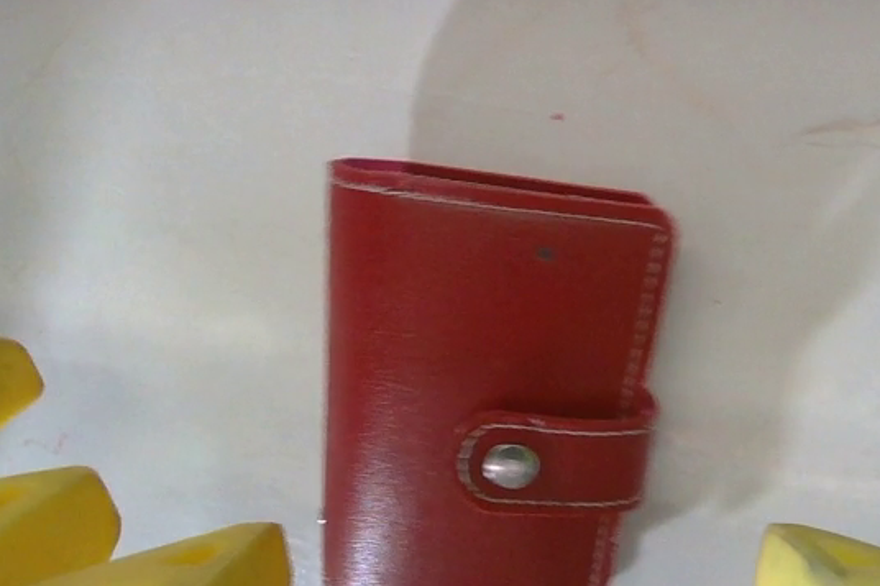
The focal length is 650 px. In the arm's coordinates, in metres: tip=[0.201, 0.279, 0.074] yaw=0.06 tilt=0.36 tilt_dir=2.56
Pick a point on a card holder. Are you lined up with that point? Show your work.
Card holder: pixel (486, 409)
Going straight down, the gripper lands at: (577, 454)
Offset right in the image ≈ -0.019 m
Offset up in the image ≈ 0.008 m
Image right, in the arm's axes = (cos(yaw), sin(yaw)) = (cos(0.06), sin(0.06)) = (0.998, 0.060)
Image up, in the arm's axes = (-sin(yaw), cos(yaw)) = (-0.060, 0.998)
Move = offset right × image right + offset up × image up = -0.019 × (0.998, 0.060) + 0.008 × (-0.060, 0.998) = (-0.019, 0.007) m
Goal = tip + move = (0.201, 0.279) + (-0.019, 0.007) = (0.182, 0.286) m
Length of the move = √((-0.019)² + 0.007²) = 0.02025 m
Lined up (within 0.02 m)? 0.02025 ≥ 0.02, so no
